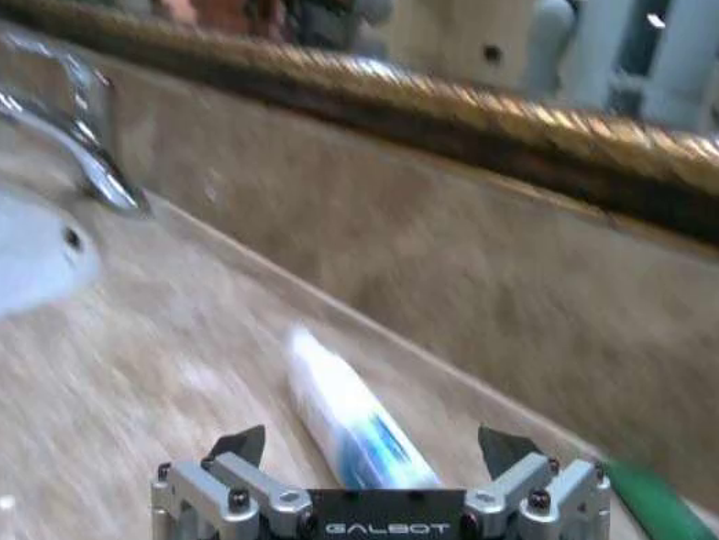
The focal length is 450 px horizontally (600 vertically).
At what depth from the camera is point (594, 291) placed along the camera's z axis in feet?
1.014

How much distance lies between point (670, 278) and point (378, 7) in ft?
3.706

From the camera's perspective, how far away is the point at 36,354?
0.288m

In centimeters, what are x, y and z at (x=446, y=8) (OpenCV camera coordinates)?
(37.2, -83.4, 196.2)

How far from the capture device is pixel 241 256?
0.506 metres

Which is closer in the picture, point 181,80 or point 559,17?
point 181,80

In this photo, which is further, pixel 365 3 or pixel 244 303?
pixel 365 3

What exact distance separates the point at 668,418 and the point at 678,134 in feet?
0.433

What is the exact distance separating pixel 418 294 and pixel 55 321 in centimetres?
28.4

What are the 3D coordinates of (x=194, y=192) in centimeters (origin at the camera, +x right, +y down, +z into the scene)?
(-22.1, -7.8, 60.1)

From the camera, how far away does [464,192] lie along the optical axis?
1.202 ft

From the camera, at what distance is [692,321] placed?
0.905ft

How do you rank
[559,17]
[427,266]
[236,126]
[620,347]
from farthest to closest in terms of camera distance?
[559,17] → [236,126] → [427,266] → [620,347]

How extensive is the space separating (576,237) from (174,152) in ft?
1.715

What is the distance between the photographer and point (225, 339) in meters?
0.357

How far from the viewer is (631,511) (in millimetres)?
276

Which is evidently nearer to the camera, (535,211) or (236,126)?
(535,211)

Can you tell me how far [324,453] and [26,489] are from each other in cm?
14.7

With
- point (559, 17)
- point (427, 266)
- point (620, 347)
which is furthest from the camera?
point (559, 17)

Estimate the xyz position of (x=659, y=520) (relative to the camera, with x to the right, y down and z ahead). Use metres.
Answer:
(0.175, 0.109, 0.260)

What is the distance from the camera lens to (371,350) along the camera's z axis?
0.387m

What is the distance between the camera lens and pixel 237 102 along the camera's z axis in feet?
1.772

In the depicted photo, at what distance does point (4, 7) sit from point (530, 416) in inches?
39.05
